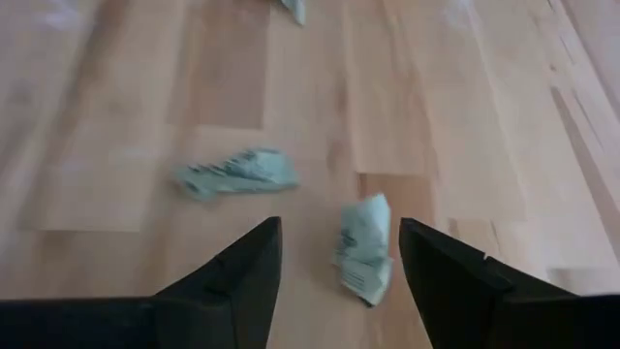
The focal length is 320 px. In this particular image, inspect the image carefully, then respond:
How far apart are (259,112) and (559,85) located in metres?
0.197

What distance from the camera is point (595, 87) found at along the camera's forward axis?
0.210 metres

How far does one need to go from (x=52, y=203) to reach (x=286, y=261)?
9.2 centimetres

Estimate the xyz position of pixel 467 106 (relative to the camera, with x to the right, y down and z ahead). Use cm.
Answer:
(8.8, -4.0, 18.1)

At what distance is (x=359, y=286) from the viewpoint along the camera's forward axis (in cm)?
12.5

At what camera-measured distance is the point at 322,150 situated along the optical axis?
0.495 feet

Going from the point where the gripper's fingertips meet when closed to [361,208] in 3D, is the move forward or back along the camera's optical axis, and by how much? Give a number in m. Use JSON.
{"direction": "forward", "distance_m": 0.024}

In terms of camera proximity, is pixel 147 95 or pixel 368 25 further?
pixel 368 25

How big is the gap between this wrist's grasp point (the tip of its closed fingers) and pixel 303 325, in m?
0.041

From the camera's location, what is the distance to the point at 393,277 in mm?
132

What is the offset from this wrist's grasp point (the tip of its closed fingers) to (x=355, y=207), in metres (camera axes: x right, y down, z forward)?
(0.007, -0.005, 0.028)

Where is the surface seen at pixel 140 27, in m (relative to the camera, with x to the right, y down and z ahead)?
(-0.089, -0.076, 0.160)

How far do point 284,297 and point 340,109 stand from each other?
95 millimetres

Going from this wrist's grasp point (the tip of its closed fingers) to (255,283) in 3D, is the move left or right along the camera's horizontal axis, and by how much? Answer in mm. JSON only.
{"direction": "left", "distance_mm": 24}

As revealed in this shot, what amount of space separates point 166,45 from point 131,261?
0.352 feet

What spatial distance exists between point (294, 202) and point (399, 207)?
0.162 feet

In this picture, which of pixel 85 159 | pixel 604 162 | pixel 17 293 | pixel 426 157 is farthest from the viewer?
pixel 604 162

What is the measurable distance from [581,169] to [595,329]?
0.596ft

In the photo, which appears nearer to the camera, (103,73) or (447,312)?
(447,312)

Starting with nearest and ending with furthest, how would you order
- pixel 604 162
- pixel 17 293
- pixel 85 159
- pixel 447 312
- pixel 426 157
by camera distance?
pixel 447 312
pixel 17 293
pixel 85 159
pixel 426 157
pixel 604 162

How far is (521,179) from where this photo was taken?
0.167 meters

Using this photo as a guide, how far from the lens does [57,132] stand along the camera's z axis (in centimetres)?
13.0

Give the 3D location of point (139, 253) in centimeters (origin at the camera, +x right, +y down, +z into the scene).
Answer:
(-6.6, 2.9, 11.7)

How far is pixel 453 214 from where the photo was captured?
150mm

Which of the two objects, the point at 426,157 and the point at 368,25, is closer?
the point at 426,157

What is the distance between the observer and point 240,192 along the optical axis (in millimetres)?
134

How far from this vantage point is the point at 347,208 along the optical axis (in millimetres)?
140
